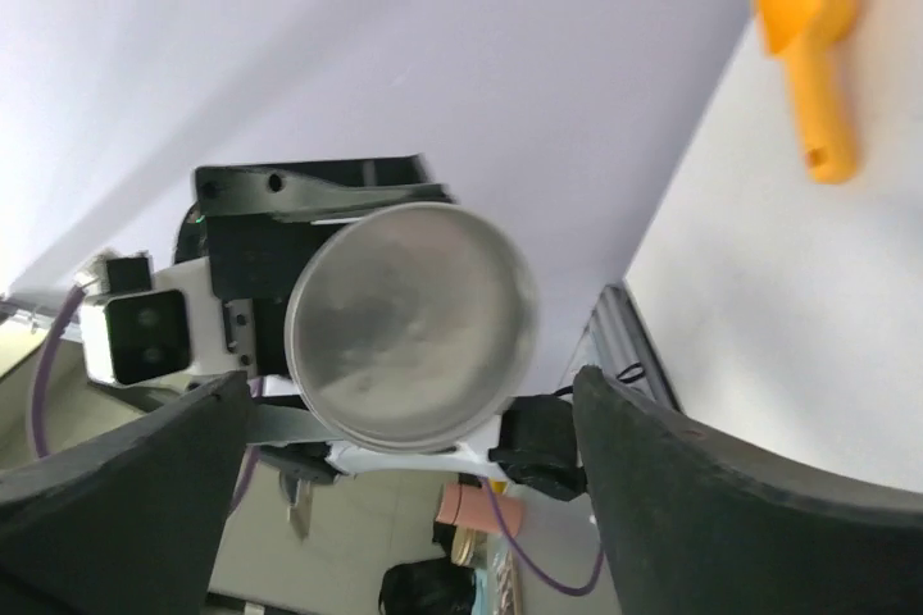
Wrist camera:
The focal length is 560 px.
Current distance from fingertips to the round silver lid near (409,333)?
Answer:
Close to 5.1 cm.
